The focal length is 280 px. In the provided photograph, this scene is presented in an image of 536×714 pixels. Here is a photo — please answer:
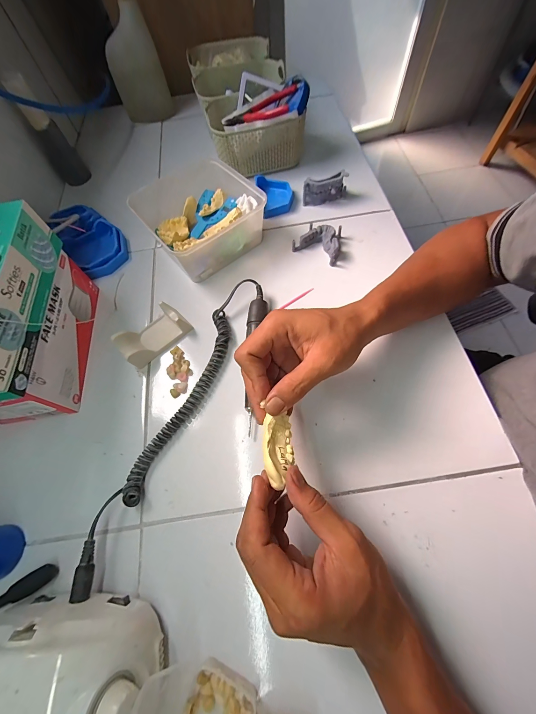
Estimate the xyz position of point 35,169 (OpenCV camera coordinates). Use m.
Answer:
(-0.408, -0.329, 0.493)

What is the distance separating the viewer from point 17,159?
47.3cm

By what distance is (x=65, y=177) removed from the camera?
0.533 m

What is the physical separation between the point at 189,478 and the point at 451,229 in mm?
435

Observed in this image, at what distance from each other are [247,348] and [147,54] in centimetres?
66.5

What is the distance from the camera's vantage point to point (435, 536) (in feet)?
0.892

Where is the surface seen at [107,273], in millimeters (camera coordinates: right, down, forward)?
(-251, -131, 440)

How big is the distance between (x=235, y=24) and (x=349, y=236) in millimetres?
537

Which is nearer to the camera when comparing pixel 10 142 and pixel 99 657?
pixel 99 657

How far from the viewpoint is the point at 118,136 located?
2.160 feet

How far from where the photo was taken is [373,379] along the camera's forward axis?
13.49 inches

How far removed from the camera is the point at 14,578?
278 millimetres

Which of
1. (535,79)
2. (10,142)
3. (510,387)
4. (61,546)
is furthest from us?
(535,79)

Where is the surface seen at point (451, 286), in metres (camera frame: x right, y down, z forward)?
(0.214, -0.082, 0.328)

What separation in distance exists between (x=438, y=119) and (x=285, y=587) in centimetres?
228.6

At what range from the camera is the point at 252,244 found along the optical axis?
440 mm

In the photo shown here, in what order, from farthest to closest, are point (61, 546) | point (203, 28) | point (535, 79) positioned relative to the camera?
point (535, 79), point (203, 28), point (61, 546)

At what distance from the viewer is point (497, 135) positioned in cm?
128.1

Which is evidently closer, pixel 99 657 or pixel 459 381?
pixel 99 657

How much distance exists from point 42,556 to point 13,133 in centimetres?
61.8

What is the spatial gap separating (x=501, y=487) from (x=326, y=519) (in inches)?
7.98

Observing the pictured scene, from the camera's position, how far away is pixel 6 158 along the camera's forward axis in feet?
1.524

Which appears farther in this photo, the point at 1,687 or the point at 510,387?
the point at 510,387
